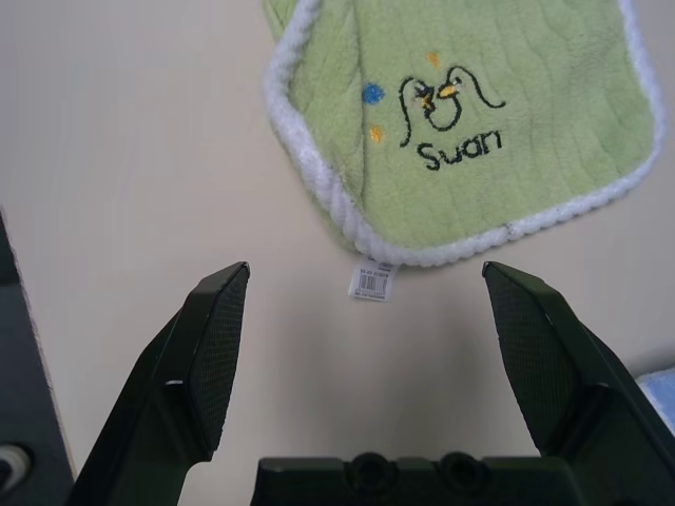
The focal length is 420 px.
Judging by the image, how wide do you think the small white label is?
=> 20 millimeters
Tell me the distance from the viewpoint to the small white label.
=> 205 millimeters
